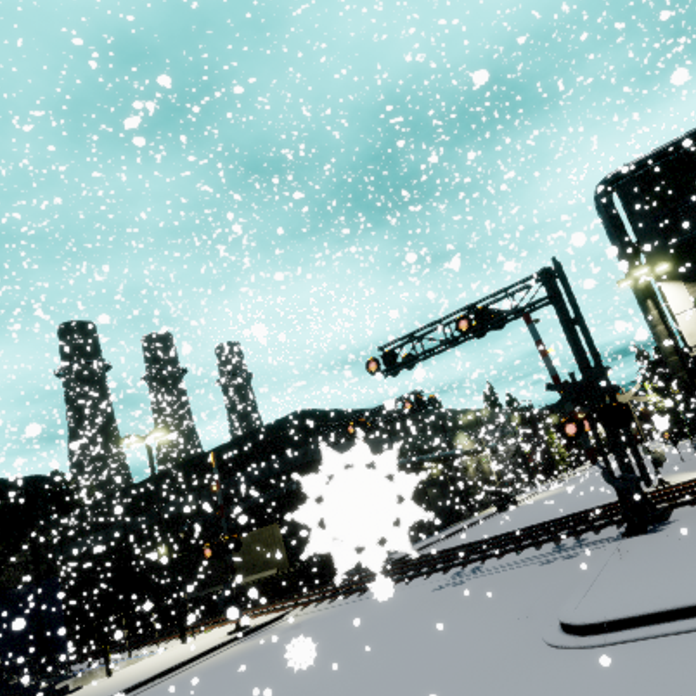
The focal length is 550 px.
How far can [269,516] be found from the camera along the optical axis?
128 feet

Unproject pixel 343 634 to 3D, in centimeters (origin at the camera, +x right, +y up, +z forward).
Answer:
(-3, -881, 1701)

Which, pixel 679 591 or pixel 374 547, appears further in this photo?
pixel 679 591

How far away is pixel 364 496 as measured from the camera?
619 mm

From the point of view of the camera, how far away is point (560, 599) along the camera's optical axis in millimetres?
12331

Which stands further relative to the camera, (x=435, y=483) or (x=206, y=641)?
(x=435, y=483)

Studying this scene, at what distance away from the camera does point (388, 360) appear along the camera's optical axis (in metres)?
21.6

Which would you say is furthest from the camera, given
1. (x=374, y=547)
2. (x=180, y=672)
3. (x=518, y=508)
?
(x=518, y=508)

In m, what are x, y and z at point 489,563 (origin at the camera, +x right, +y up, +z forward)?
(5.43, -8.20, 20.44)

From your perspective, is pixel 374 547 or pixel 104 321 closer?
pixel 374 547

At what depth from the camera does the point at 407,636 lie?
13940mm

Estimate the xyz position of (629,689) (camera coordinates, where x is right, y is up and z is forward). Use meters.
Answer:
(3.66, -4.44, 6.79)

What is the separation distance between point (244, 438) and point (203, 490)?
230 inches

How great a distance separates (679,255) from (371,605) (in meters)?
21.5

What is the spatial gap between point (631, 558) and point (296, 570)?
22187mm

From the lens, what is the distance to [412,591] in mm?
20855

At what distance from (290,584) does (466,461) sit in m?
30.2

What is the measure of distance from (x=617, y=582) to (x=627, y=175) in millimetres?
23956

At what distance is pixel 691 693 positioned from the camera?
613cm

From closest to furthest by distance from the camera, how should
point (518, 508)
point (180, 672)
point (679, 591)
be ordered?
point (679, 591) → point (180, 672) → point (518, 508)

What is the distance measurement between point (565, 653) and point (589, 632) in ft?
1.96

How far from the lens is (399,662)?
11828mm

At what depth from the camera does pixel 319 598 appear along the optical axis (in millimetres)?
25083
